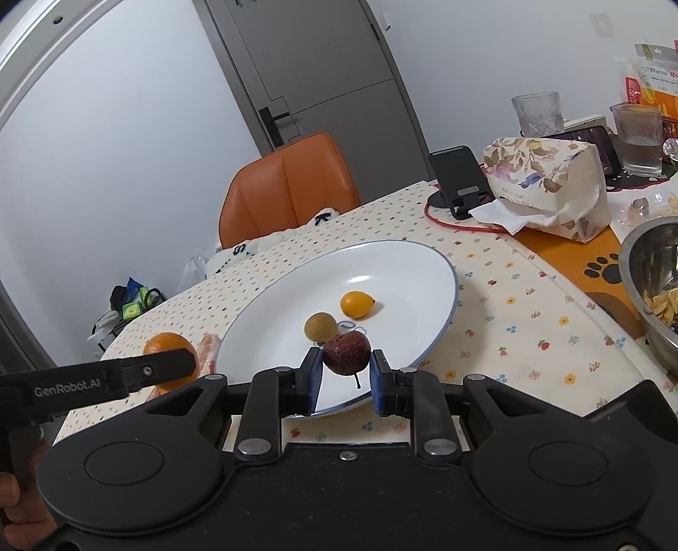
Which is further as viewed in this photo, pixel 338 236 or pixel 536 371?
pixel 338 236

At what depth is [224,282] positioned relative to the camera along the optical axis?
525 millimetres

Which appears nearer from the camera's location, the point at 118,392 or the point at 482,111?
the point at 118,392

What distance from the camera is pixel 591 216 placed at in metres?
0.229

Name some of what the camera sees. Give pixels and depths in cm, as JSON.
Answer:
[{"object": "white blue-rimmed plate", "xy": [441, 276], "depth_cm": 23.5}, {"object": "dark-red stemmed berry", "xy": [346, 353], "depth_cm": 13.4}]

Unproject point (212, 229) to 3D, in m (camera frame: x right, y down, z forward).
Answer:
(-0.802, -0.296, 1.736)

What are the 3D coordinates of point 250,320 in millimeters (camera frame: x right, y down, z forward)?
(-96, 40, 298)

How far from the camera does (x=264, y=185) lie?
0.883m

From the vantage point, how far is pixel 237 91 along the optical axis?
1411 mm

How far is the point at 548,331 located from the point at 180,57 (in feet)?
6.536

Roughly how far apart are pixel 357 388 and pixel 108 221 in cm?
210.3

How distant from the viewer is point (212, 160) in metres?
1.568

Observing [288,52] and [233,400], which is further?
[288,52]

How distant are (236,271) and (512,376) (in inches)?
19.47

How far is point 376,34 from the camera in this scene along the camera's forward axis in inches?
54.08

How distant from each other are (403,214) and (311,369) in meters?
0.390

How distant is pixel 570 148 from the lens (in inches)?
8.69

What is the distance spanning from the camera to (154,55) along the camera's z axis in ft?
3.964
